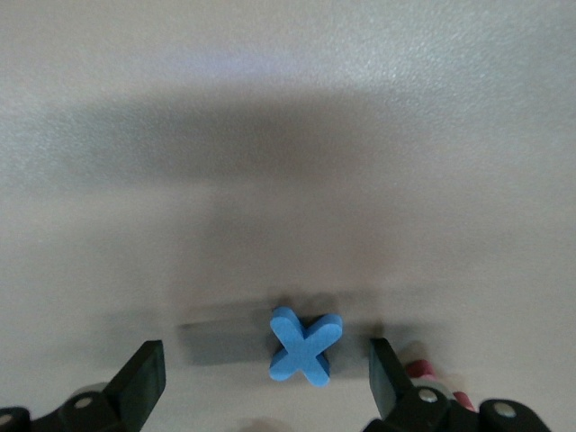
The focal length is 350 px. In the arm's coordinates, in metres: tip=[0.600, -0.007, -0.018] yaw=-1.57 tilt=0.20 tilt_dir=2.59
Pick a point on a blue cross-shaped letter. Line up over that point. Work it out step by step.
Blue cross-shaped letter: pixel (304, 344)
Spot straight below the gripper: (267, 344)
Error right in the picture ~ 0.019 m
Error up in the picture ~ 0.016 m
Picture right, in the arm's axes = (cos(yaw), sin(yaw)) = (cos(-1.57), sin(-1.57)) = (0.001, -1.000)
Picture up, in the arm's axes = (-sin(yaw), cos(yaw)) = (1.000, 0.001)
Move = error right * picture right + error up * picture up = 0.019 * (0.001, -1.000) + 0.016 * (1.000, 0.001) = (0.016, -0.019) m
New position = tip + move = (0.600, -0.007) + (0.016, -0.019) = (0.616, -0.026) m
Distance to move = sqrt(0.016**2 + (-0.019)**2) = 0.025 m
Lined up already (within 0.02 m)? 0.025 >= 0.02, so no
